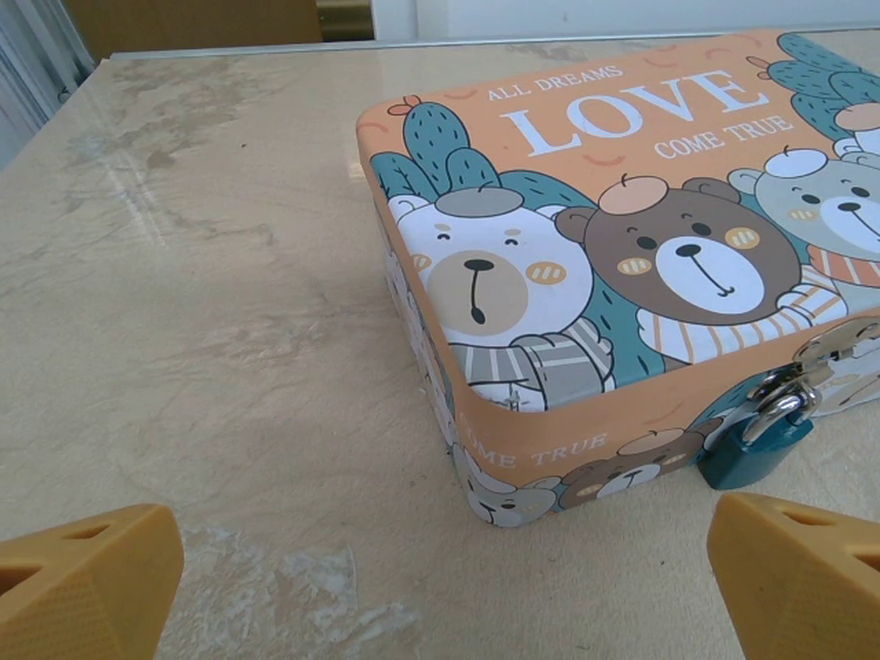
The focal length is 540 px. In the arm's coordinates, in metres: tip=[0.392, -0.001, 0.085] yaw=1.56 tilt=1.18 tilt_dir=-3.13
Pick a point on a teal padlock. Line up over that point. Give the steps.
Teal padlock: pixel (756, 440)
Where the gripper would land: (448, 620)
Gap right in the image ≈ 0.088 m
Gap up in the image ≈ 0.039 m
Image right, in the arm's axes = (cos(yaw), sin(yaw)) = (cos(1.56), sin(1.56)) = (0.011, 1.000)
Image up, in the arm's axes = (-sin(yaw), cos(yaw)) = (-1.000, 0.011)
Move = gap right × image right + gap up × image up = 0.088 × (0.011, 1.000) + 0.039 × (-1.000, 0.011) = (-0.038, 0.088) m
Goal = tip + move = (0.392, -0.001) + (-0.038, 0.088) = (0.354, 0.087) m
Length of the move = √((-0.038)² + 0.088²) = 0.096 m
Lined up already (within 0.02 m)? 0.096 ≥ 0.02, so no
